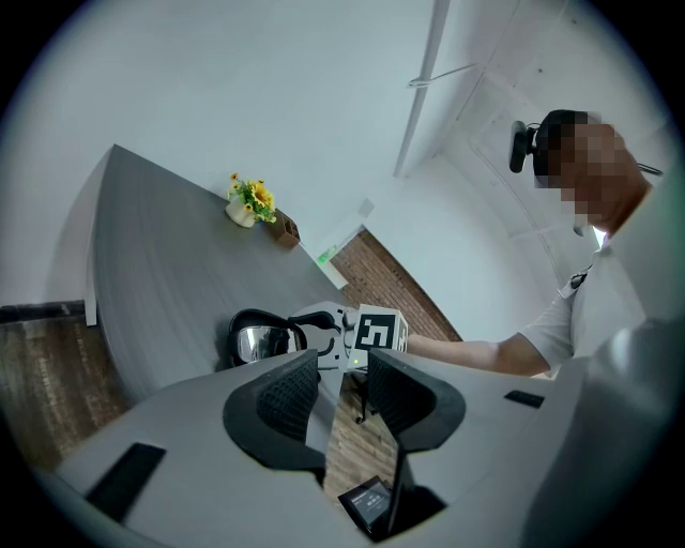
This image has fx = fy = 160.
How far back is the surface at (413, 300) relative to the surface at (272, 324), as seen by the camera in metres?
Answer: about 1.9 m
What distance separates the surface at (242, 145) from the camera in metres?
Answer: about 0.4 m
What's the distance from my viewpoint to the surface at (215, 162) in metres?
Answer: about 0.4 m
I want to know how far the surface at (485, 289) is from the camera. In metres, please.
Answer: about 1.8 m
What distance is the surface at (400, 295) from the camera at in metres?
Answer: about 2.2 m
